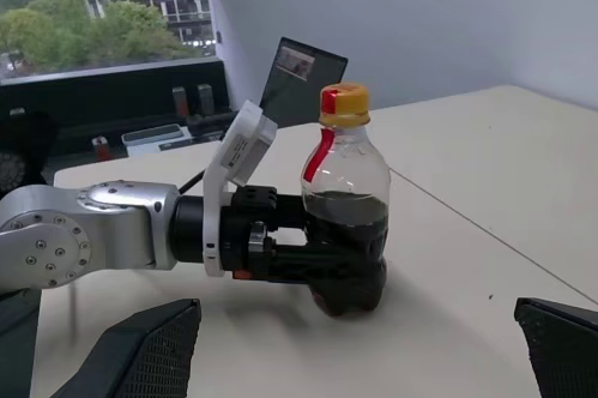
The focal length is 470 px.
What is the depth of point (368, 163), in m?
0.297
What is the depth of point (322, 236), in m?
0.315
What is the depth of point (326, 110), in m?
0.279
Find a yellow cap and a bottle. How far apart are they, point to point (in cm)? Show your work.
Yellow cap: at (344, 100), depth ≈ 27.2 cm
Bottle: at (346, 175), depth ≈ 29.4 cm
Offset in the image plane ≈ 4.0 cm
Depth offset = 29.4 − 27.2 = 2.2 cm
Straight-line distance = √(offset in the image plane² + depth offset²) = √(4.0² + 2.2²) = 4.6 cm
